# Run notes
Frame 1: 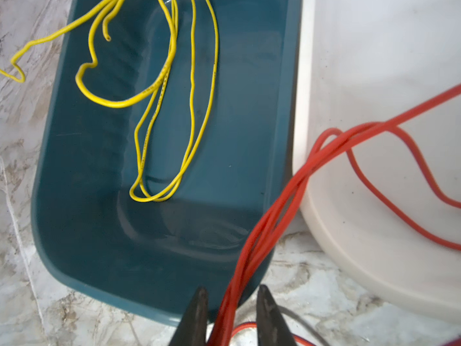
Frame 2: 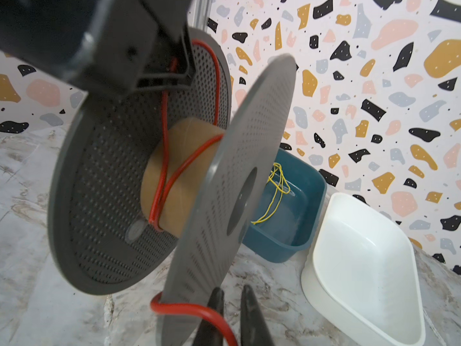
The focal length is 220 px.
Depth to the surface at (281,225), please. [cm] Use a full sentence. Seen from the camera, the surface at (281,225) lies at a depth of 43.1cm.
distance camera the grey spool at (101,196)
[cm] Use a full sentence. From where the picture was taken, the grey spool at (101,196) is about 12.2cm away.
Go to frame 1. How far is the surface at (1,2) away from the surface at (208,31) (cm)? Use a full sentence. The straight-line distance between the surface at (1,2) and the surface at (208,31) is 38.3cm.
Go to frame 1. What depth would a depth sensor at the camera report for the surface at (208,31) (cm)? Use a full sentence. From the lens, the surface at (208,31) is about 19.3cm away.
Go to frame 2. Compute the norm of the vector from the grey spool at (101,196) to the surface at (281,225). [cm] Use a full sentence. The grey spool at (101,196) and the surface at (281,225) are 36.3cm apart.
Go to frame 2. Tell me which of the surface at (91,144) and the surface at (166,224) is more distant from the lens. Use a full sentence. Of the surface at (91,144) and the surface at (166,224), the more remote from the camera is the surface at (166,224).
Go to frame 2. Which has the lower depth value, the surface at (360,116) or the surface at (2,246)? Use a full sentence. Between the surface at (360,116) and the surface at (2,246), the one more in the foreground is the surface at (2,246).
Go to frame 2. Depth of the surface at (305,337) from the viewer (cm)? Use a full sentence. From the lens, the surface at (305,337) is about 30.2cm away.
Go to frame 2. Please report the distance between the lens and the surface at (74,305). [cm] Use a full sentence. The z-distance from the camera to the surface at (74,305) is 25.6cm.
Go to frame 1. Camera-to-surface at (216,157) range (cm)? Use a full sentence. The depth of the surface at (216,157) is 17.6cm.
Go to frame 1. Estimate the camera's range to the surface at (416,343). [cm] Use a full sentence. The image puts the surface at (416,343) at a depth of 12.3cm.
